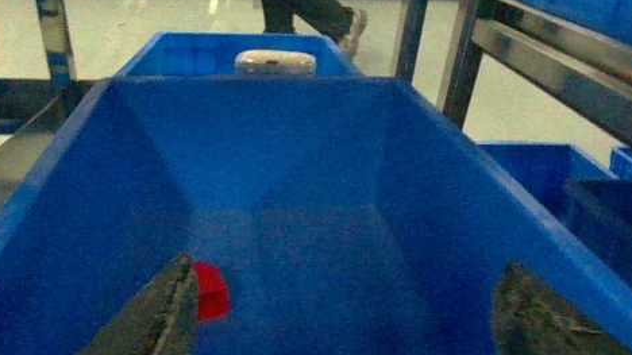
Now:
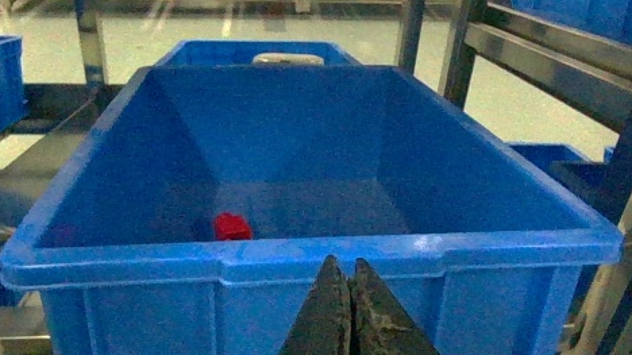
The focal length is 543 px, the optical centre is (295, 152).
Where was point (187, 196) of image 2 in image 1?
[155, 229]
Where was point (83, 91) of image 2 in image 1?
[47, 88]
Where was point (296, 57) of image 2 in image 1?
[285, 56]
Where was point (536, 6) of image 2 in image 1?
out of view
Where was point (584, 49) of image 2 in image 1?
[614, 60]
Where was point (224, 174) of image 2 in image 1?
[200, 201]
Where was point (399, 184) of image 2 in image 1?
[401, 219]
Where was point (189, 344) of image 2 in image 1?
out of view
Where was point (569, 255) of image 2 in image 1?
out of view
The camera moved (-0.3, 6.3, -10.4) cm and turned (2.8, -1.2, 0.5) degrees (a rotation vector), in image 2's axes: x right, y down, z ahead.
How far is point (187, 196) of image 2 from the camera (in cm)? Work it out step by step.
In image 1: (155, 229)
Lens distortion: small
Without the rotation = (155, 229) rotated by (-2.8, 1.2, -0.5) degrees = (167, 257)
Disparity in y = 257 - 196 = 61 px
Pixels from centre = 257 - 152 = 105 px
Depth = (focal length × move down - pixels from centre × move ahead) / disparity = (543 × 6.3 - 105 × (-10.4)) / 61 = (3420.9 - (-1092)) / 61 = 4512.9 / 61 = 74.0 cm
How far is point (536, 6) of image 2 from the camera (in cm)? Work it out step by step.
In image 1: out of view, so can't triangulate
Estimated depth ≈ 112.0 cm
